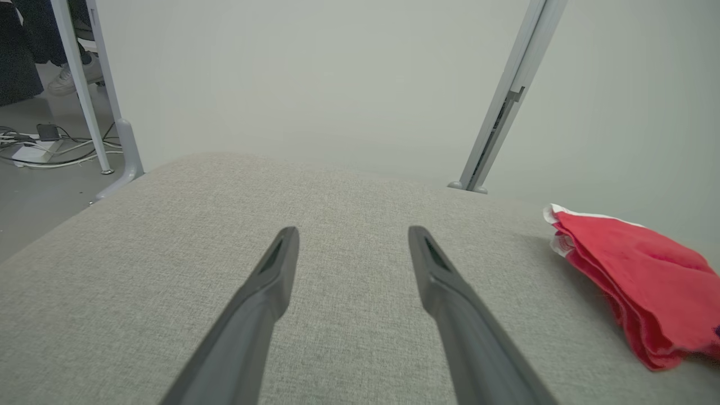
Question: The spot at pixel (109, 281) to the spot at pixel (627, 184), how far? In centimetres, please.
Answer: Best guess: 109.3 centimetres.

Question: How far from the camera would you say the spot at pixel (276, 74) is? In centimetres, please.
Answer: Estimated at 67.9 centimetres.

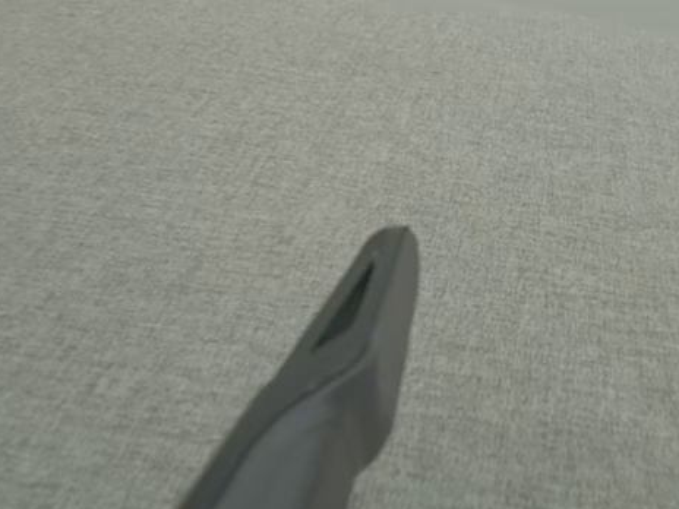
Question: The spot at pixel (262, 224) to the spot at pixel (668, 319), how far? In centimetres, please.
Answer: Best guess: 10.7 centimetres.

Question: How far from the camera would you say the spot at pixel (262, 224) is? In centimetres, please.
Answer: Estimated at 20.2 centimetres.

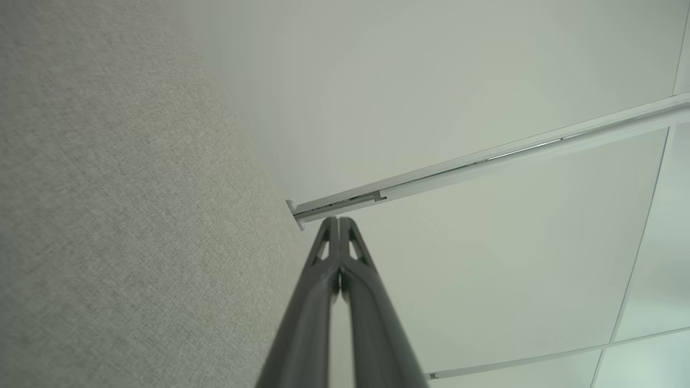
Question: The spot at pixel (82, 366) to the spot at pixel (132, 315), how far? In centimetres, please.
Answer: Best guess: 3.2 centimetres.

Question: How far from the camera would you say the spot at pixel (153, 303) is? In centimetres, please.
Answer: Estimated at 15.9 centimetres.

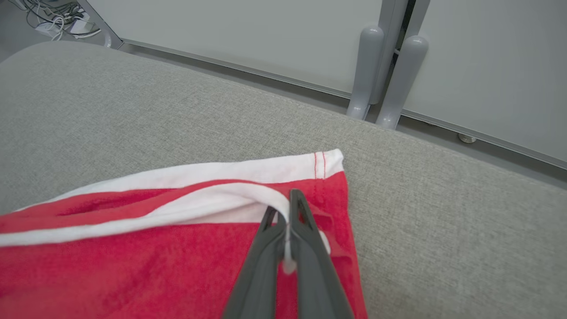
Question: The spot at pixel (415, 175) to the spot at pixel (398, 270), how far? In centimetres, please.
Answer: Best guess: 5.9 centimetres.

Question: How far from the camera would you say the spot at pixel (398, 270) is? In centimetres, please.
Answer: Estimated at 10.8 centimetres.

